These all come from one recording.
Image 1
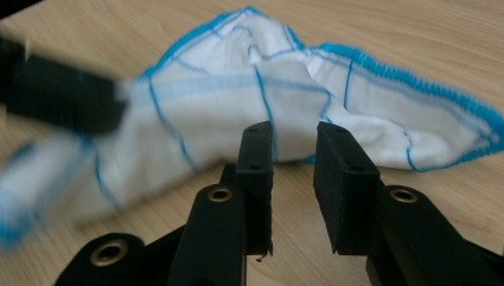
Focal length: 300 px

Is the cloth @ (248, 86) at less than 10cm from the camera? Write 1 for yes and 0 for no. 0
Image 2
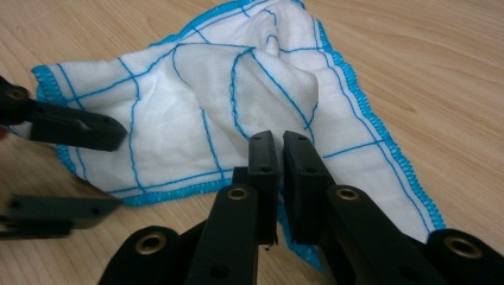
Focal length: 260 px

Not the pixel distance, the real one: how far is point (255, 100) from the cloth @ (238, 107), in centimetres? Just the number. 0.9
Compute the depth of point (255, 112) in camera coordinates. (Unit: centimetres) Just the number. 12.1
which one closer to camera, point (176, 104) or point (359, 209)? point (359, 209)
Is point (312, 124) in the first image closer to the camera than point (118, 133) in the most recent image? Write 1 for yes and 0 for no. 0
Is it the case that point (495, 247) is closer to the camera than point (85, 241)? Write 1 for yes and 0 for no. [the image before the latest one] 1
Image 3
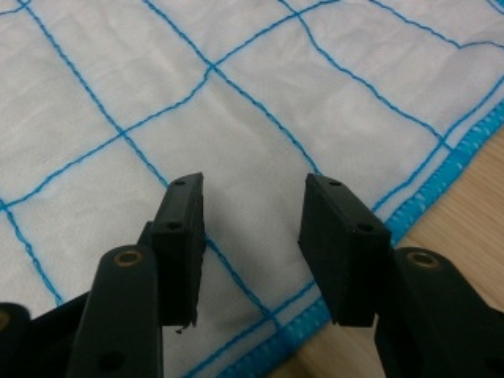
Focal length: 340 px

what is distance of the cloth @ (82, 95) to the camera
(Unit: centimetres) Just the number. 15.0
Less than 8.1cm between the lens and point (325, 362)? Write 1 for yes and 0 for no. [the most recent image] 0
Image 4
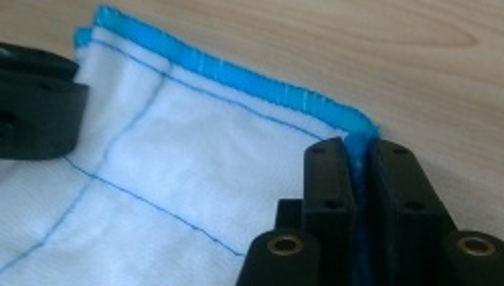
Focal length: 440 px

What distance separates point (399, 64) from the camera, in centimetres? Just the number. 13.1
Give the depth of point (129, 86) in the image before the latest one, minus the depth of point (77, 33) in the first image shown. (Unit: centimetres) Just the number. -16.5
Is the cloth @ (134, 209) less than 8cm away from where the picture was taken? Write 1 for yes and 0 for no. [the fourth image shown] 0
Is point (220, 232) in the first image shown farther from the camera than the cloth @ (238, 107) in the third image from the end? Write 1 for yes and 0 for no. 0
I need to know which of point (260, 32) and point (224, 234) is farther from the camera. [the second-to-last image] point (260, 32)
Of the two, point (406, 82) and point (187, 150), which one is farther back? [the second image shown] point (406, 82)
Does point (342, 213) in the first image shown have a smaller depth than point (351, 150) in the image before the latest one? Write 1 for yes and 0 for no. 1
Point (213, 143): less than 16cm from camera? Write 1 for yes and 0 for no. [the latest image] 1
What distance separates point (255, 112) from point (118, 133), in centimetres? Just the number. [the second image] 6.9
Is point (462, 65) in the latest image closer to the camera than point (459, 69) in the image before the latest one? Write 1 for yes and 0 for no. 1
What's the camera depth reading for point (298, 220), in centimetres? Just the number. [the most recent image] 8.1
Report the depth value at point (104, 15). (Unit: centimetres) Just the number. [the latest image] 14.4
